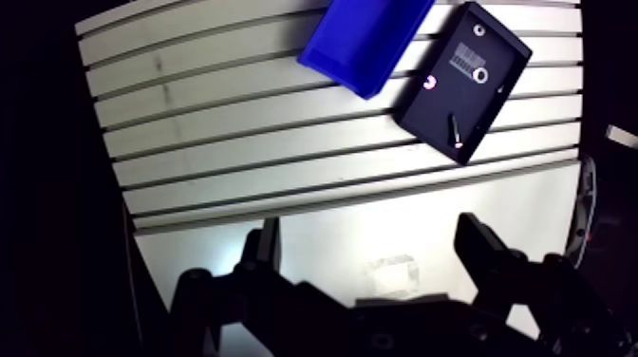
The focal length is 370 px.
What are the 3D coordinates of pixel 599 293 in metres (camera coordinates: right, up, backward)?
(2.258, -0.857, -2.020)

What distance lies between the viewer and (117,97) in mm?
474

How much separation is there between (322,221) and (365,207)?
0.07m

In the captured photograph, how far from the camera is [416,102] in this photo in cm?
48.6

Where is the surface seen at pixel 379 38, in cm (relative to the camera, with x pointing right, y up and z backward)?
(9.9, 19.2, -45.4)

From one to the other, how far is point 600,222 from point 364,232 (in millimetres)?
2159

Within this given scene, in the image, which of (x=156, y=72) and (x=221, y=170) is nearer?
(x=156, y=72)

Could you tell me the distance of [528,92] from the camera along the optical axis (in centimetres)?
48.8

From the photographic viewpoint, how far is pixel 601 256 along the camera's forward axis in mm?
1871

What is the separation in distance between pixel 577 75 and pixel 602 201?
184.8 cm

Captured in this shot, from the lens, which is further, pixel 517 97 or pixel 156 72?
pixel 517 97

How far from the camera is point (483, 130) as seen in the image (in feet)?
1.60

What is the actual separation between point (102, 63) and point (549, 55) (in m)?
0.69

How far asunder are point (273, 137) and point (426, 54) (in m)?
0.24

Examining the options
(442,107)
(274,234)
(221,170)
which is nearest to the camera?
(274,234)

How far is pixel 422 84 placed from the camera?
0.46 m

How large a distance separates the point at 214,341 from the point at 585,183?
27.71 inches

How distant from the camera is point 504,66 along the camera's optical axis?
0.47 meters

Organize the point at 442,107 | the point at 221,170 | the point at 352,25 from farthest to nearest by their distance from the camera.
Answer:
1. the point at 221,170
2. the point at 442,107
3. the point at 352,25

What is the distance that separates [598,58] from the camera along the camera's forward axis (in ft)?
4.36

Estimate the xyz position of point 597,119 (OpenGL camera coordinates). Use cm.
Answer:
(156.5, 33.8, -146.4)

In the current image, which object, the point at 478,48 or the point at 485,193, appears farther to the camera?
the point at 485,193

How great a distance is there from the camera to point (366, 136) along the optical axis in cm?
51.1
